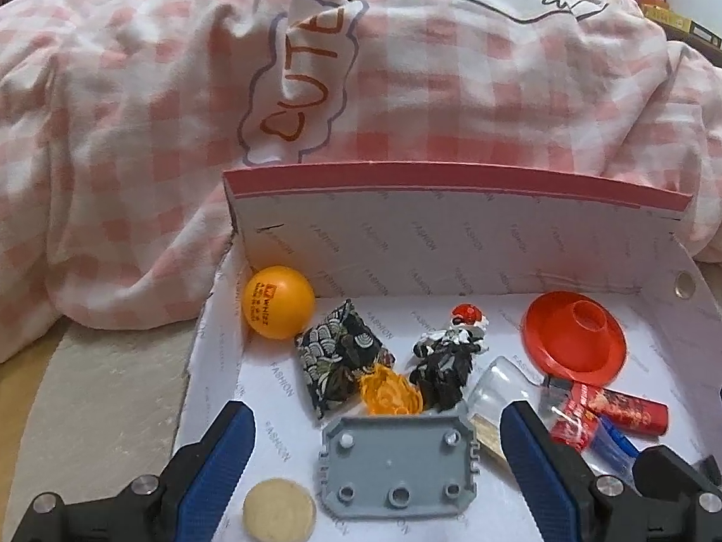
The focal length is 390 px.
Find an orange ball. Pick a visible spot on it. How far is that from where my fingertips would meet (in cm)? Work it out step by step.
Where the fingertips would meet: at (374, 402), depth ~ 13.1 cm
Orange ball: at (279, 302), depth ~ 18.9 cm
Ahead = object depth - fingertip depth = 18.9 - 13.1 = 5.8 cm
Right of the fingertips ~ -4.7 cm
Down from the fingertips ~ -3.4 cm
Total distance = sqrt(ahead**2 + right**2 + down**2) = sqrt(5.8**2 + (-4.7)**2 + (-3.4)**2) = 8.2 cm
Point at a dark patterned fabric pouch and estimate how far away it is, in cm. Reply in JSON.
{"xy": [339, 359], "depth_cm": 17.2}
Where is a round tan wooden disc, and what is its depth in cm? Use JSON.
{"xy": [279, 512], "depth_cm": 14.1}
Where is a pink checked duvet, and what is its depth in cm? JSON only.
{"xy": [146, 130], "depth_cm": 16.1}
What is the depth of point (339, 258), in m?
0.217
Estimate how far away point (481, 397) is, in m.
0.179
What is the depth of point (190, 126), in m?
0.177
